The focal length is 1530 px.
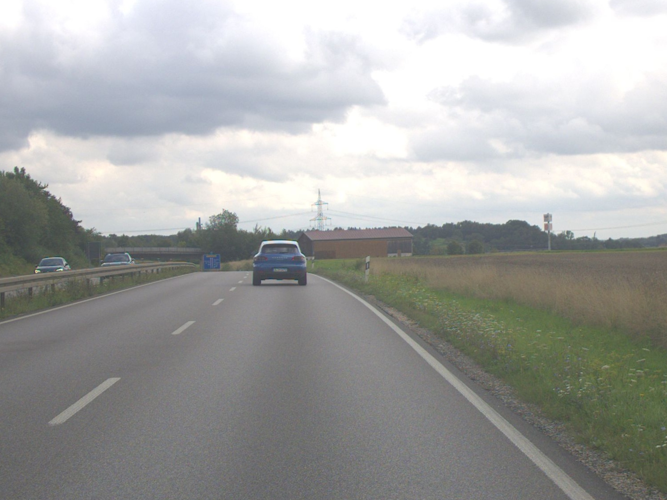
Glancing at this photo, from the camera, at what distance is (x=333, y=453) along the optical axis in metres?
10.8

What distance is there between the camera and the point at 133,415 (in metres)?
13.1

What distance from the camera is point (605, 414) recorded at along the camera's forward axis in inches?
490

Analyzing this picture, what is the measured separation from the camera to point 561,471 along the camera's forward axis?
10004 mm

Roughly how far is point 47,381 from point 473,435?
20.2 feet

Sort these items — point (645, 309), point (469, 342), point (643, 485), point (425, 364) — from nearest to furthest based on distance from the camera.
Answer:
point (643, 485) → point (425, 364) → point (469, 342) → point (645, 309)

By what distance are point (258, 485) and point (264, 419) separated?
136 inches

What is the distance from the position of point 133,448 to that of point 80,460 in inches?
30.3

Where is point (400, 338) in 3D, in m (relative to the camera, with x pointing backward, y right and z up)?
(-22.99, 1.02, -1.33)

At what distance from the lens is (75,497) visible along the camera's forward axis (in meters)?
8.93

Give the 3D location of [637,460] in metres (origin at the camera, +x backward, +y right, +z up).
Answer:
(-10.39, 2.07, -1.43)

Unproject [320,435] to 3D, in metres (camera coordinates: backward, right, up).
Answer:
(-11.80, -0.10, -1.42)

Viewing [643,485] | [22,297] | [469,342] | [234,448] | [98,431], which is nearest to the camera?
[643,485]

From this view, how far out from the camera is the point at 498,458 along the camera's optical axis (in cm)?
1058

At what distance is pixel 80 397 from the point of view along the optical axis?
14.6 meters

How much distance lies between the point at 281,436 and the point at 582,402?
307cm

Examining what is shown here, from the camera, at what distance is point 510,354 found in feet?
59.7

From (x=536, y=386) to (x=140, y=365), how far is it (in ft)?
16.9

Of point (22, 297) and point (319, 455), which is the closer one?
point (319, 455)

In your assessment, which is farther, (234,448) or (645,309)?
(645,309)

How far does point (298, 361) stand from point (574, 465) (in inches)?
343

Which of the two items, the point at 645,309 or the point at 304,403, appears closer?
the point at 304,403

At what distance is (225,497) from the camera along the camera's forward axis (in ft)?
29.4
